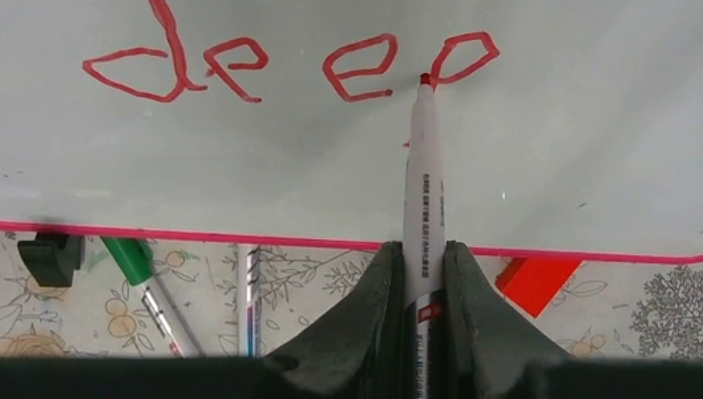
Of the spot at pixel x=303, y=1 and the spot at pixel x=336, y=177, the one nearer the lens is the spot at pixel x=303, y=1.
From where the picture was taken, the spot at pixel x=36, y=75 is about 0.188 m away.
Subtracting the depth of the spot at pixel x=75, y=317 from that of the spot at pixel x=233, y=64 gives -0.114 m.
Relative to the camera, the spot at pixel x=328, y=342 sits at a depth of 0.085 m.
